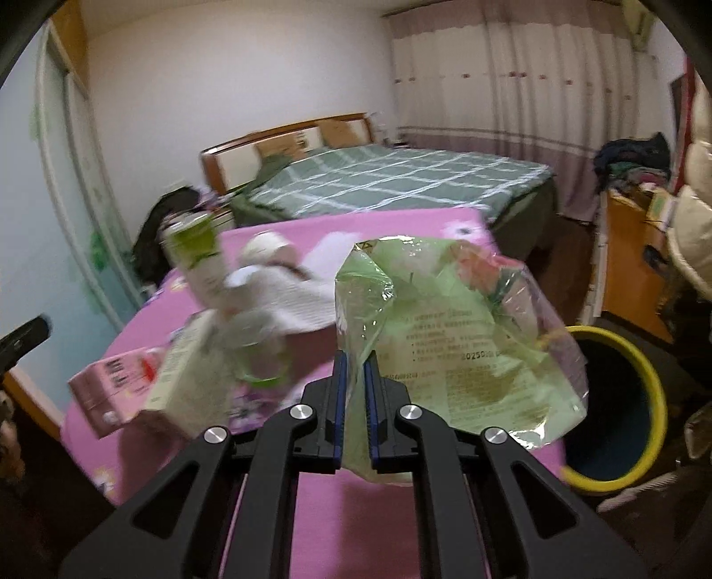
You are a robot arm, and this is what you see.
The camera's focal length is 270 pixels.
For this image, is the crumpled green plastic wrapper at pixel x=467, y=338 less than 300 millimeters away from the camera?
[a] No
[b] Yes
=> b
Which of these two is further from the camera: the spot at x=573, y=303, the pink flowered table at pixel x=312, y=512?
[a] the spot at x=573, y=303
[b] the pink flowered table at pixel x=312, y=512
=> a
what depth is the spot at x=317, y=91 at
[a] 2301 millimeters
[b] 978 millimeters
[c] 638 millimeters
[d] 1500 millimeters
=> a
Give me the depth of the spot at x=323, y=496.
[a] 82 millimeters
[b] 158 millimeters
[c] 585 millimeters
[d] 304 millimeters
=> b
